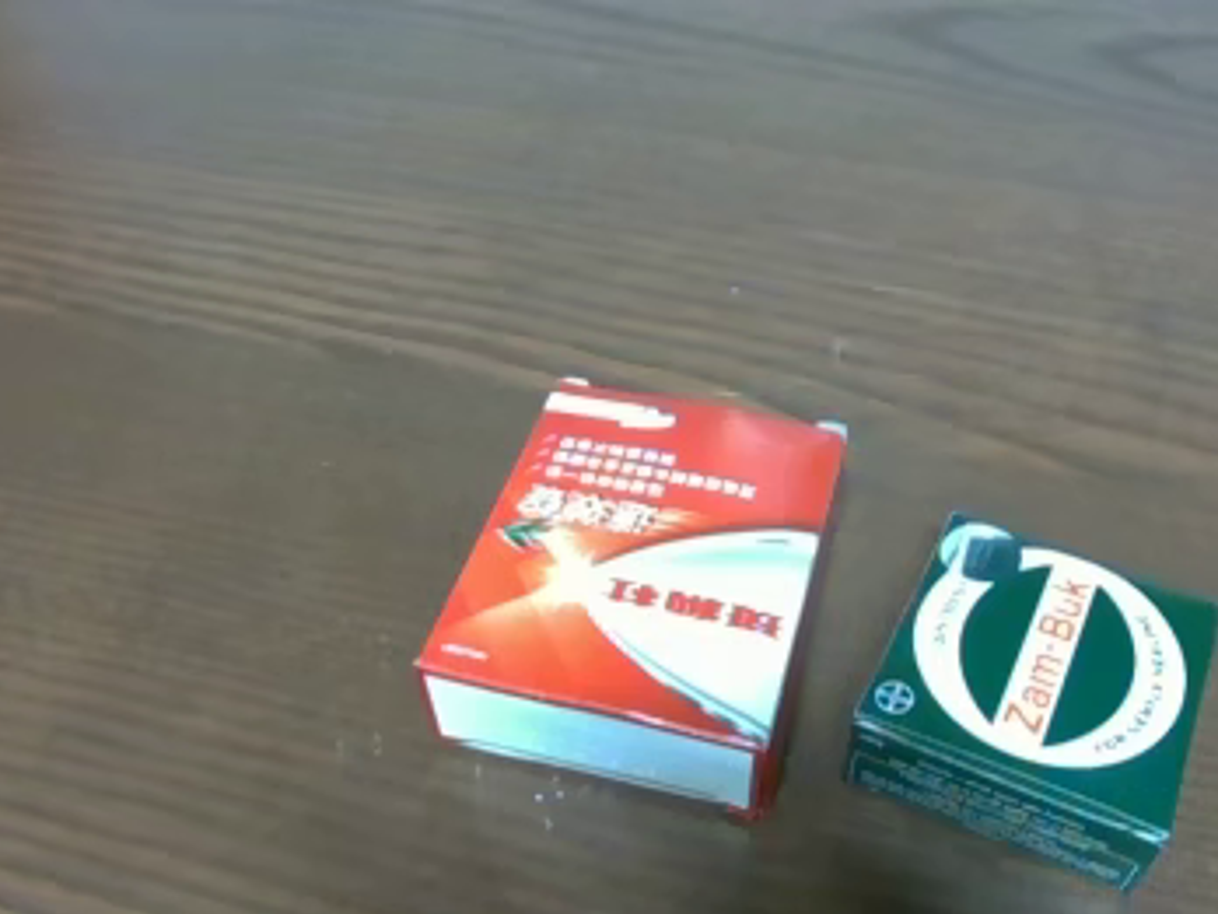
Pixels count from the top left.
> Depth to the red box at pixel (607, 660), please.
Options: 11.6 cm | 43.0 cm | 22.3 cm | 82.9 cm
22.3 cm
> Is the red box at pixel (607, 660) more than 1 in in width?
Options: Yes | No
Yes
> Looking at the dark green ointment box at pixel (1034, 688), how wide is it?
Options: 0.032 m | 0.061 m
0.061 m
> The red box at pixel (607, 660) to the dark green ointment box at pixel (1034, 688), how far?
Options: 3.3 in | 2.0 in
3.3 in
